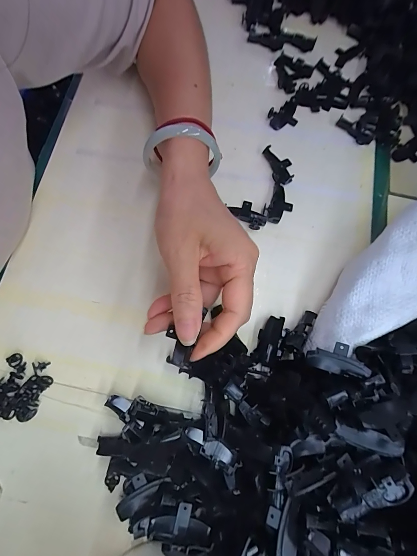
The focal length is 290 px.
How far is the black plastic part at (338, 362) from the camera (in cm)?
19.9
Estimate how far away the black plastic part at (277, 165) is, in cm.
28.7
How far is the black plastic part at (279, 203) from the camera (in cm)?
27.7
